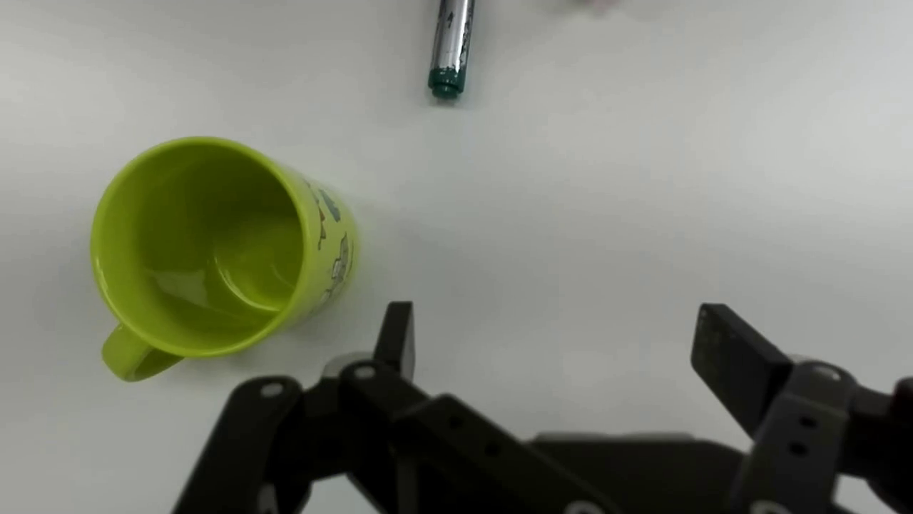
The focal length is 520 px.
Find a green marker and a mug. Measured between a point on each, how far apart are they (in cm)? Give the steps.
Green marker: pixel (454, 27), depth ≈ 28.3 cm
Mug: pixel (226, 236), depth ≈ 28.9 cm
Difference in the image plane ≈ 16.9 cm
Depth difference = 28.9 - 28.3 = 0.6 cm
Distance = √(difference in the image plane² + depth difference²) = √(16.9² + 0.6²) = 16.9 cm
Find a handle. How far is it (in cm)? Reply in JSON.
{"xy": [134, 361], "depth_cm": 22.6}
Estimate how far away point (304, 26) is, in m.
0.29
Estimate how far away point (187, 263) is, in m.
0.26
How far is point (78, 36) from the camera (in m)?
0.29
